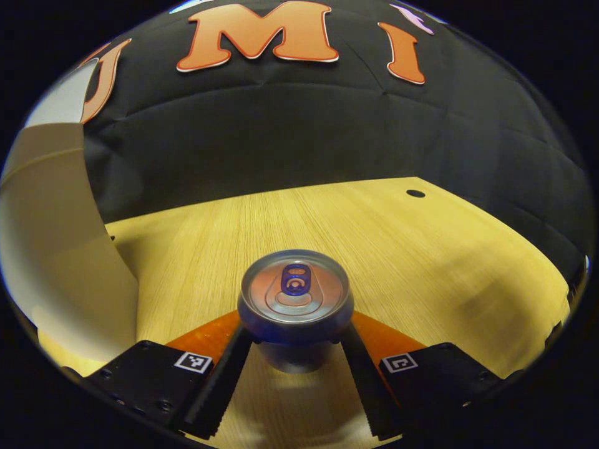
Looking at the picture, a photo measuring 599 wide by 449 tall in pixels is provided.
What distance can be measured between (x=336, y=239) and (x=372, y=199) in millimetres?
203

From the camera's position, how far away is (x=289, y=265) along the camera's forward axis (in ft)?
0.368

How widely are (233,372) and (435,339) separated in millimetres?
214

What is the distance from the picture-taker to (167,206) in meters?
0.486

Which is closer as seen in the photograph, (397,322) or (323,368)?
(323,368)

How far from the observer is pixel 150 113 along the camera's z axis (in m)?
0.309

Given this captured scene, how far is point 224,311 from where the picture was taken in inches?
8.58

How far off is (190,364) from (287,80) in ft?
1.781

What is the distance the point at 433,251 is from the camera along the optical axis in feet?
0.931

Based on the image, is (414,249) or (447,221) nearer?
(414,249)

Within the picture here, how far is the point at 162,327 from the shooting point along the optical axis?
0.185 metres

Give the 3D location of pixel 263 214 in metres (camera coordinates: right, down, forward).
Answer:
(-0.080, -0.024, 0.437)

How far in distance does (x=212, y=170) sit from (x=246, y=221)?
0.630 ft

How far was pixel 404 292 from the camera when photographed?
223mm

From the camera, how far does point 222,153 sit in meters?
0.440

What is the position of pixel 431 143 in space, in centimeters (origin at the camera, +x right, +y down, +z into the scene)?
(46.2, -32.2, 53.0)

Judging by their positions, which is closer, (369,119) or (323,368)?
(323,368)
